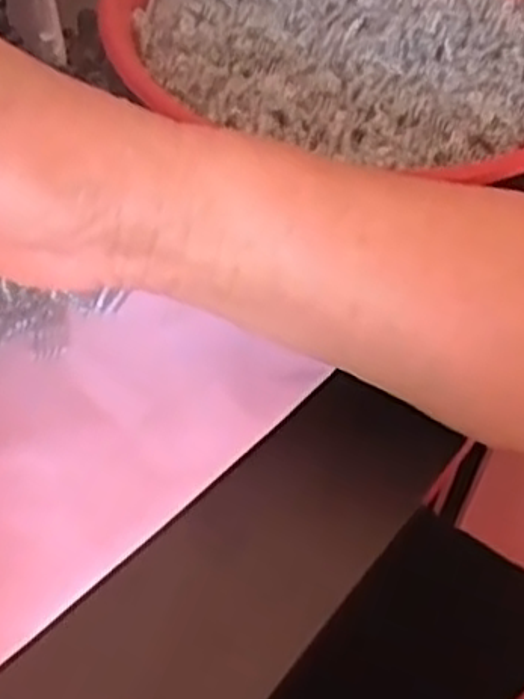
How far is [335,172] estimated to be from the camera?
29.5cm

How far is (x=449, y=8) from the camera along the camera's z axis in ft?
1.57

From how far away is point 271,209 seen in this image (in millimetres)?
281

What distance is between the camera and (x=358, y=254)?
0.29 m

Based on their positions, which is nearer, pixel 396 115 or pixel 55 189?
pixel 55 189

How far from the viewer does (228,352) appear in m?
0.35

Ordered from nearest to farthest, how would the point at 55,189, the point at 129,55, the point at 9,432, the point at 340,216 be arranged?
the point at 55,189 → the point at 340,216 → the point at 9,432 → the point at 129,55

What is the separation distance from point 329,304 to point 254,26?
0.712 ft

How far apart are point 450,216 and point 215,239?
75 mm

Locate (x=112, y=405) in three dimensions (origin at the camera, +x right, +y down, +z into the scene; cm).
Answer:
(-5.1, 1.9, 33.8)

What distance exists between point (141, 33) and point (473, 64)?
6.19 inches

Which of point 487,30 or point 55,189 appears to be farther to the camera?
point 487,30

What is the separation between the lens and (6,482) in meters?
0.32

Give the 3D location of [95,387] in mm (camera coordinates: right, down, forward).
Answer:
(-58, 13, 343)

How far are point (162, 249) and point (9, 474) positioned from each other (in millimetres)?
94

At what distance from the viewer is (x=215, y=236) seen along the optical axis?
0.28 metres

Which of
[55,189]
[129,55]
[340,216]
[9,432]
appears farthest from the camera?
[129,55]

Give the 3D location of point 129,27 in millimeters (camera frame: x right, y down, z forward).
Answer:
(-61, -148, 451)

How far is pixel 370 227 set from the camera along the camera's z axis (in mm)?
291

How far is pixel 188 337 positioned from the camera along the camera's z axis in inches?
13.98

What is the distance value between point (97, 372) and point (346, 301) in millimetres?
101

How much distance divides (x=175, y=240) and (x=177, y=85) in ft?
0.59
